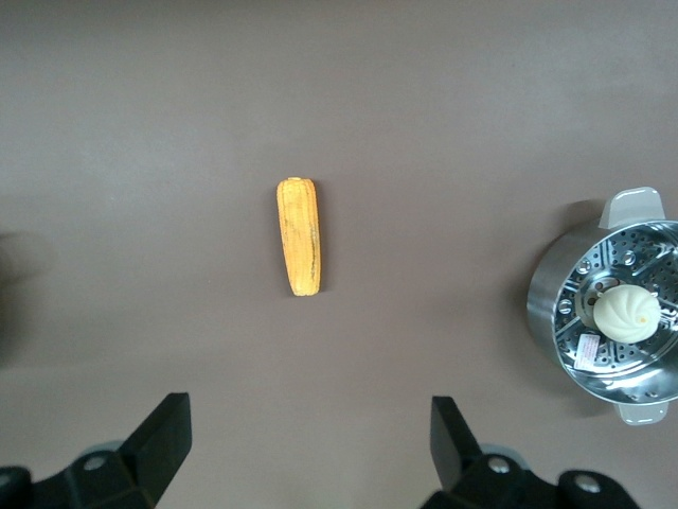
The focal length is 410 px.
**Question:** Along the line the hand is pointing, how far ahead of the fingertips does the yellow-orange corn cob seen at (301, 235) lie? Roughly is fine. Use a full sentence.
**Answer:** Along the tool axis, the yellow-orange corn cob seen at (301, 235) sits beyond the tool tip by 37 centimetres.

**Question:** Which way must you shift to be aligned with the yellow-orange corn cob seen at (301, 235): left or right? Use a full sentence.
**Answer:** With the gripper as reference, the yellow-orange corn cob seen at (301, 235) sits to the left.

